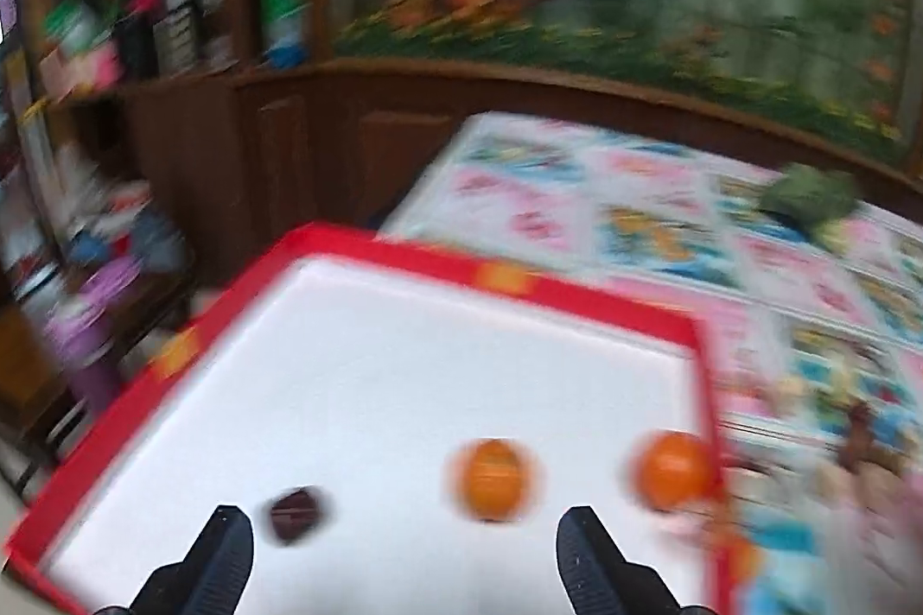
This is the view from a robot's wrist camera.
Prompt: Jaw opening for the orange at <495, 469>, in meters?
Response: 0.031 m

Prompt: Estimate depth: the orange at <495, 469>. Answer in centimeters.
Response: 19.6 cm

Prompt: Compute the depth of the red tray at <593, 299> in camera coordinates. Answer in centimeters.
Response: 30.0 cm

